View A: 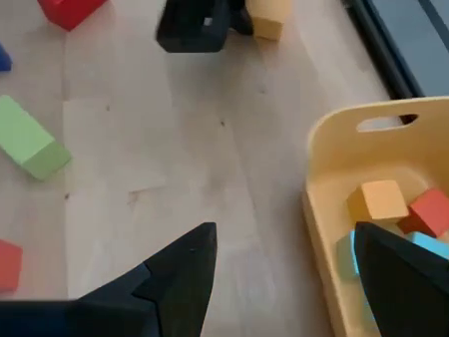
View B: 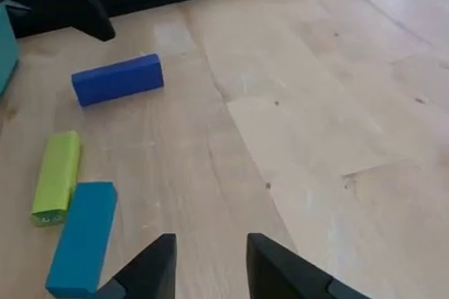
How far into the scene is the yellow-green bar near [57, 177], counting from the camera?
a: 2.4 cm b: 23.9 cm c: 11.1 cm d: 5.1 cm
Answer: b: 23.9 cm
